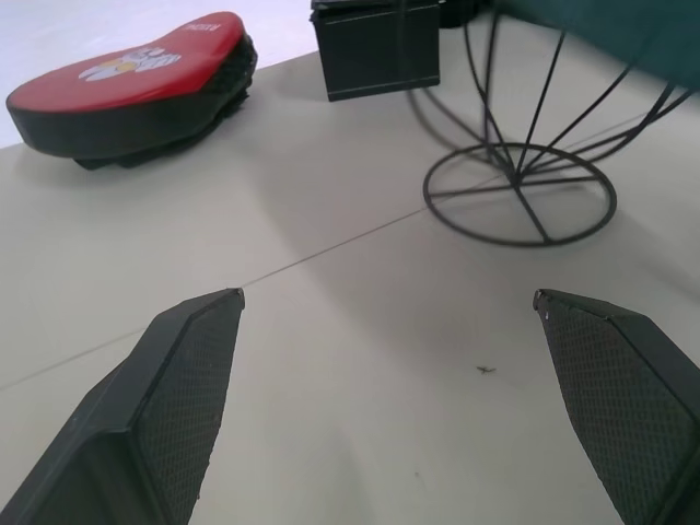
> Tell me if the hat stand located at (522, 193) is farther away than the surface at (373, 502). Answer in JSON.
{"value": true}
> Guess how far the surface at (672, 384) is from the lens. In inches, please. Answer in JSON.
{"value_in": 2.4}
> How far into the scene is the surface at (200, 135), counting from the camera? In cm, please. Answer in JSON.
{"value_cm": 44.3}
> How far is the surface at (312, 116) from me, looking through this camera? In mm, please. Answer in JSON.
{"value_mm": 442}
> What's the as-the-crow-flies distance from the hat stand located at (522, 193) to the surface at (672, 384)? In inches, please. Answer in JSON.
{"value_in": 10.0}
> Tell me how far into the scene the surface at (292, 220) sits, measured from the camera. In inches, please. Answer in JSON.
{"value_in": 12.4}
